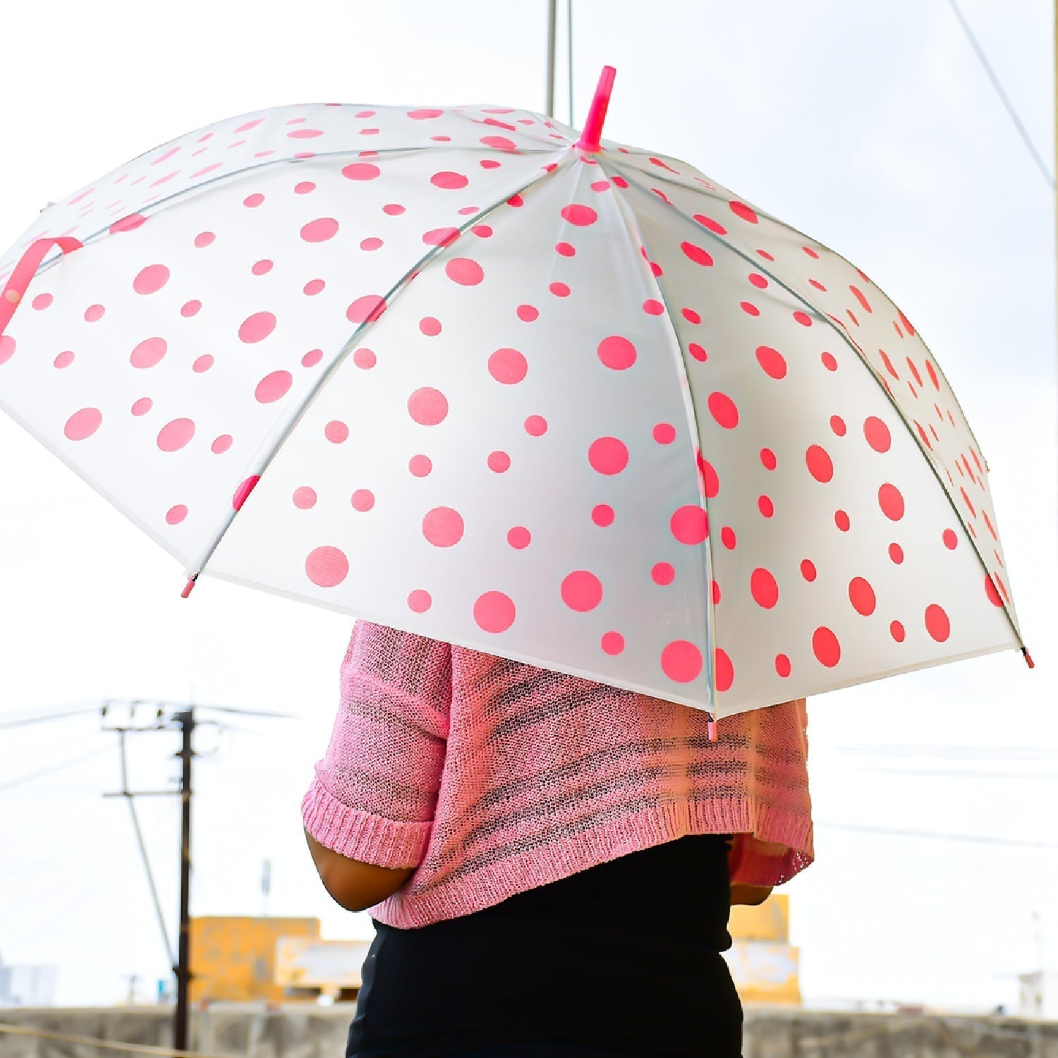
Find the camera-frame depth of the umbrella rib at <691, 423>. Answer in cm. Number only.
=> 178.0
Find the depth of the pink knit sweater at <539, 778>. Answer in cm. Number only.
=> 180.9
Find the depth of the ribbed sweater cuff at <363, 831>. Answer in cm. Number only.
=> 175.5
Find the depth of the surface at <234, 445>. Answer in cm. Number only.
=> 168.4
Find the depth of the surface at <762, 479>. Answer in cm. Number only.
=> 183.5
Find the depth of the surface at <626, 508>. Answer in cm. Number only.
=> 173.0
